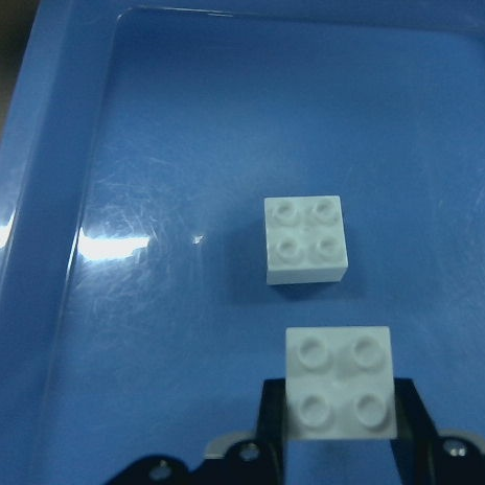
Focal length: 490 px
To set a cup down right next to the tray at (449, 108), which side of the image should it go on, right or left? Return JSON.
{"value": "right"}

To group a napkin with the tray at (449, 108), which side of the photo, left or right, should it be placed on? Return JSON.
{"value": "right"}

